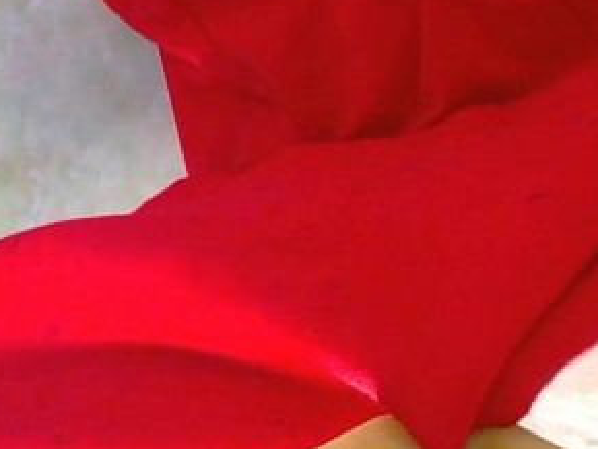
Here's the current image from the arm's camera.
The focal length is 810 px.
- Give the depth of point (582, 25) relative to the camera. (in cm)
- 23.4 centimetres
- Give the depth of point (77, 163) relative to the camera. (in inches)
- 17.1 inches
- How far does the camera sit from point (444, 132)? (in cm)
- 23.7 centimetres
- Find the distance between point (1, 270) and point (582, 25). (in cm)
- 17.3 centimetres
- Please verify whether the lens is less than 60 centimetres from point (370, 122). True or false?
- true
